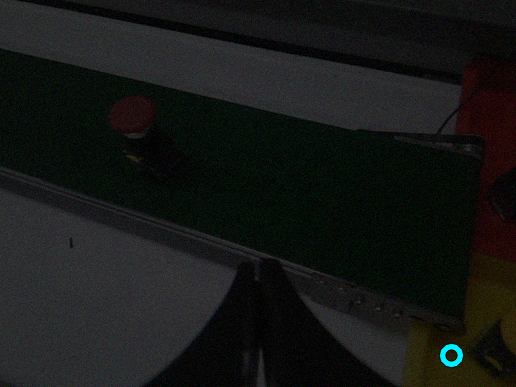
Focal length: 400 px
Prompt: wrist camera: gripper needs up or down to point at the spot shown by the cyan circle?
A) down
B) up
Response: A)

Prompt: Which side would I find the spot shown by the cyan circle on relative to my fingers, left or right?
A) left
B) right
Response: B)

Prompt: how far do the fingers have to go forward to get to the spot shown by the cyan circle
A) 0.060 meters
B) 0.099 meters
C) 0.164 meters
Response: C)

